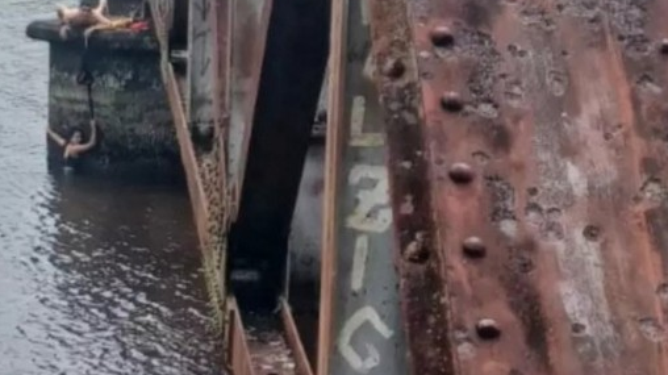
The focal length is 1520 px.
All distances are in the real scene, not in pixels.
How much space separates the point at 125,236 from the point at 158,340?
2.91m

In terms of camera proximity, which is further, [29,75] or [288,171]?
[29,75]

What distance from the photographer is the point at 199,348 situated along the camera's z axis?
965 cm

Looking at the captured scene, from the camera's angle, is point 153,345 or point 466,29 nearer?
point 466,29

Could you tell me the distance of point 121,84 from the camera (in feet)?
45.7

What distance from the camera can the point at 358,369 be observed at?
2348mm

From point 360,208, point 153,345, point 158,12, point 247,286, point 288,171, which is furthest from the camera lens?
point 158,12

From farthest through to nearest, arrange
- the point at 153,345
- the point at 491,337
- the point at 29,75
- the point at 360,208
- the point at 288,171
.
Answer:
the point at 29,75
the point at 153,345
the point at 288,171
the point at 360,208
the point at 491,337

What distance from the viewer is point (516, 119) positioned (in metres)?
1.93

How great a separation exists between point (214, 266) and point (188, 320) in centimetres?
405

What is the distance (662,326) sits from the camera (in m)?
1.83

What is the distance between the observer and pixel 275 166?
15.5 feet

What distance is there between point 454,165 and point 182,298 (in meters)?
8.98

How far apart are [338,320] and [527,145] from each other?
0.56 meters

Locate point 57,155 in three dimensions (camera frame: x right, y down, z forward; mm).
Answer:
(-2595, -296, 14248)

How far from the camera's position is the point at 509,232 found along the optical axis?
1.84 meters

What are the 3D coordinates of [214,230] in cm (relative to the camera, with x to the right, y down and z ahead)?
(-49, 18, 628)

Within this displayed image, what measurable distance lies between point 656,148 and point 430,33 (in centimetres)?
33

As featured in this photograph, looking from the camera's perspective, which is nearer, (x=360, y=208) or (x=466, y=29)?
(x=466, y=29)

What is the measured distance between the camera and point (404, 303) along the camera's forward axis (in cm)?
182

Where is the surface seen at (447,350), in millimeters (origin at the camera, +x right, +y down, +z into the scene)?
(134, 191, 1782)

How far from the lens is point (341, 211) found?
2.33 metres

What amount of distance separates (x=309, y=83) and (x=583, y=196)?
7.40 ft
